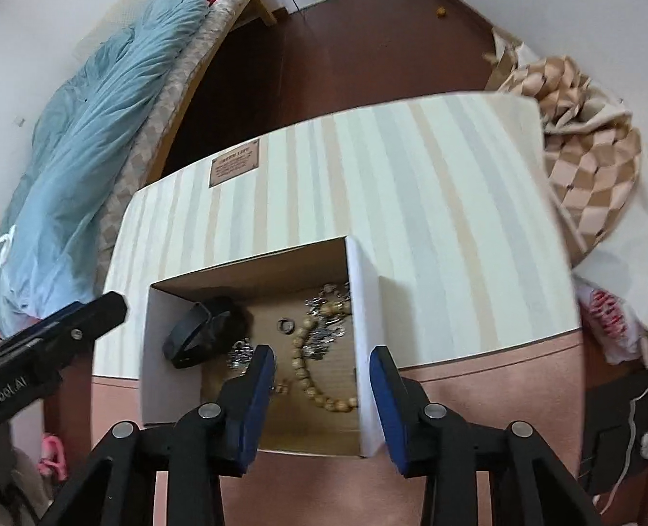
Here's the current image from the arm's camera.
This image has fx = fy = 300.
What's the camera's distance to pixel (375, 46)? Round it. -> Around 107 cm.
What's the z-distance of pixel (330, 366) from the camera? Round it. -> Around 21 cm.
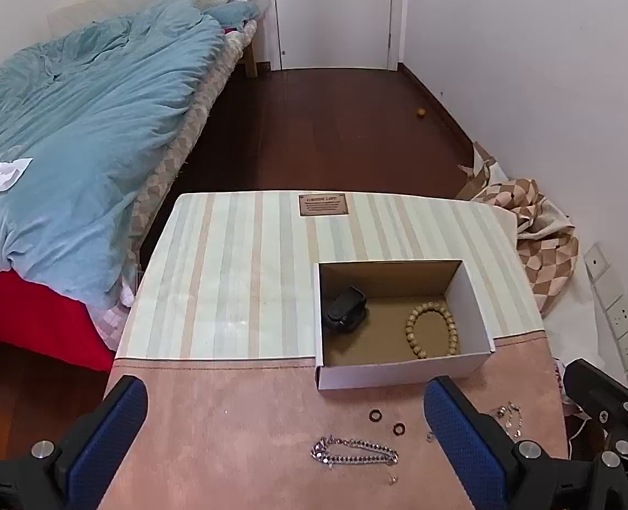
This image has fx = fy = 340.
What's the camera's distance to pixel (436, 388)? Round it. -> Around 10 cm.
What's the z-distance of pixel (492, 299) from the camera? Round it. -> Around 42 cm.
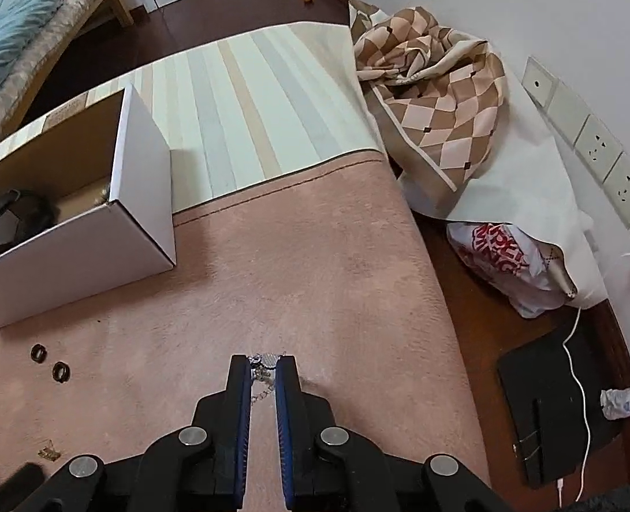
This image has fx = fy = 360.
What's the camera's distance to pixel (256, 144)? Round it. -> Around 25 cm.
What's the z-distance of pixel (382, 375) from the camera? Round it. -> Around 17 cm.
